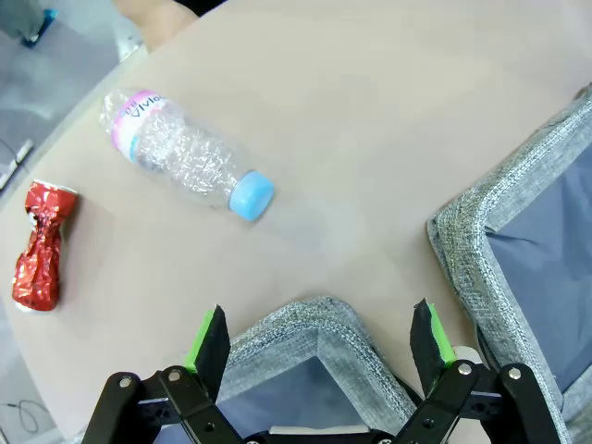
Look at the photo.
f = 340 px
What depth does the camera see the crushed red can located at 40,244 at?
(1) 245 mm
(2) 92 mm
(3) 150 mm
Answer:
1
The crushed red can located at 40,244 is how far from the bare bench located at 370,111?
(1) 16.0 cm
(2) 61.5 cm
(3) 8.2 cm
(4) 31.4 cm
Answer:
4
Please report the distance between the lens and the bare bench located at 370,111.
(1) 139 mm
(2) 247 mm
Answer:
2
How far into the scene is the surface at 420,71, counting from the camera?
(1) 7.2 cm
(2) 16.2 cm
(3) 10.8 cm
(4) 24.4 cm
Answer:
4
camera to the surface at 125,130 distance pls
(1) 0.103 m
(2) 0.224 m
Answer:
2
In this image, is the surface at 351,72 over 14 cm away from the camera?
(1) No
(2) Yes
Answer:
2
